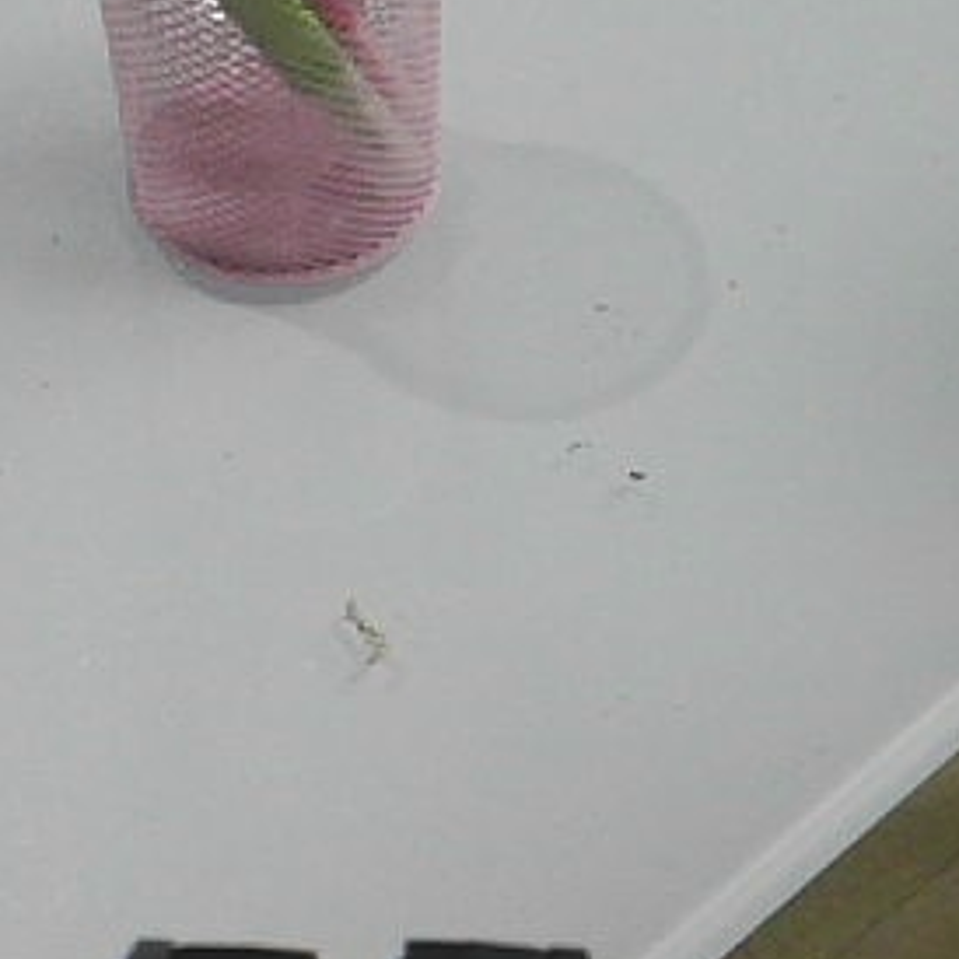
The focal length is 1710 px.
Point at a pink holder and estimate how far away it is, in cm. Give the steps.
Position in the image: (274, 54)
Edge pixels: (120, 99), (435, 99)
Apparent size = 435 − 120 = 315 px
True size ≈ 7.3 cm
Depth = focal length × true size ÷ apparent size = 1710 × 7.3 ÷ 315 = 39.6 cm
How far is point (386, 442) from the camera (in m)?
0.400
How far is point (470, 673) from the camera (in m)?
0.368
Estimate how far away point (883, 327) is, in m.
0.415
